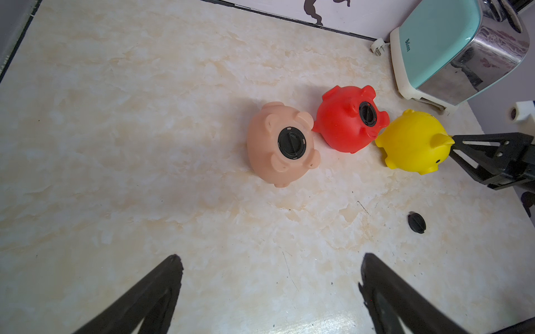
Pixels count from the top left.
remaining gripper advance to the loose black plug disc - 8.8 in
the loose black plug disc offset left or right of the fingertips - 11.8 in to the right
